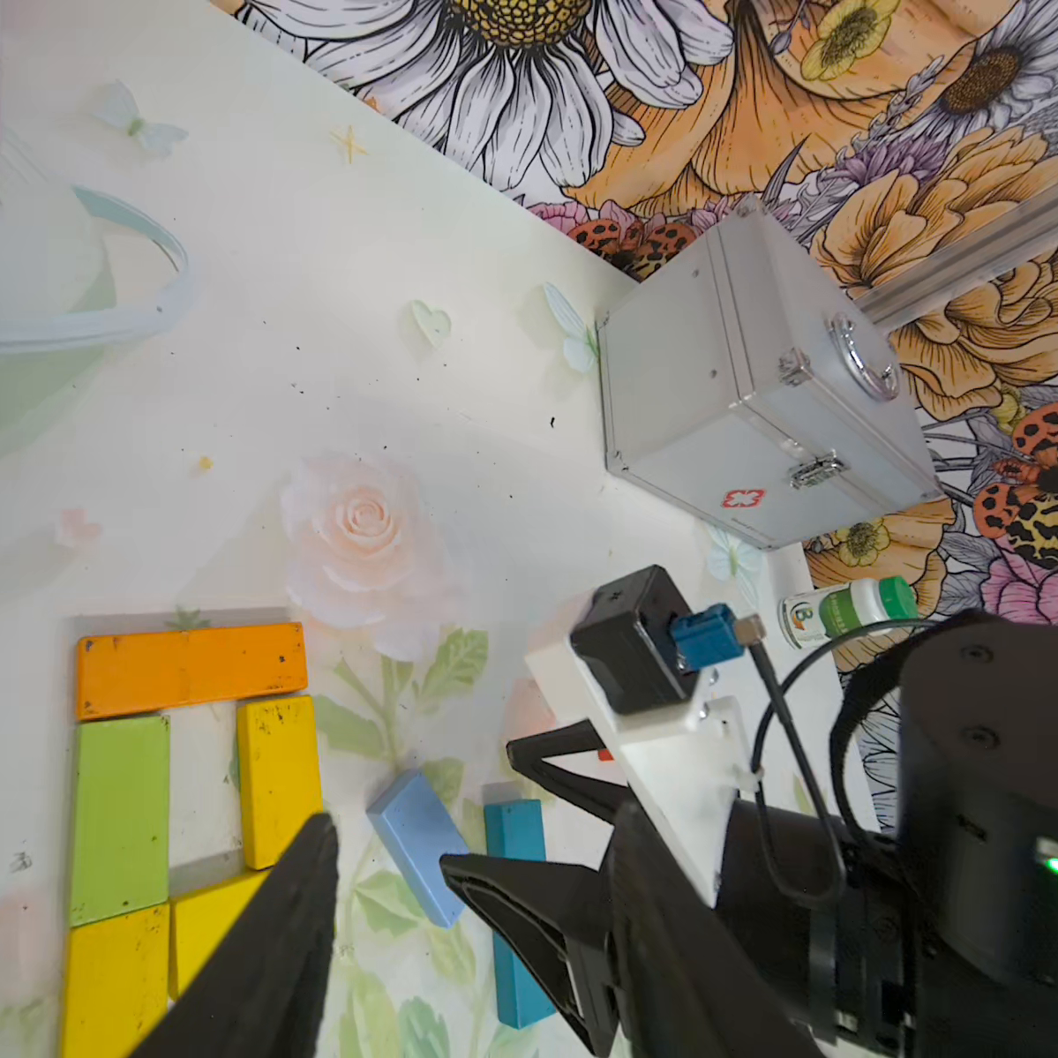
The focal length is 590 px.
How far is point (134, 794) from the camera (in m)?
0.22
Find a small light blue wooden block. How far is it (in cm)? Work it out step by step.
Pixel: (408, 814)
Edge pixels: (398, 867), (458, 832)
Span in pixels = sqrt((458 - 398)^2 + (867 - 832)^2) = 69 px
Actual span: about 3.1 cm
Depth = focal length * actual span / span in pixels = 590 * 3.1 / 69 = 26.5 cm
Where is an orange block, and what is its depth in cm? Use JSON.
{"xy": [149, 671], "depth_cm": 23.2}
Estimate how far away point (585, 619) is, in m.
0.19
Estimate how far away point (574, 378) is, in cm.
51.3
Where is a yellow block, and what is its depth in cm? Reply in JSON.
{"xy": [120, 950], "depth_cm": 20.0}
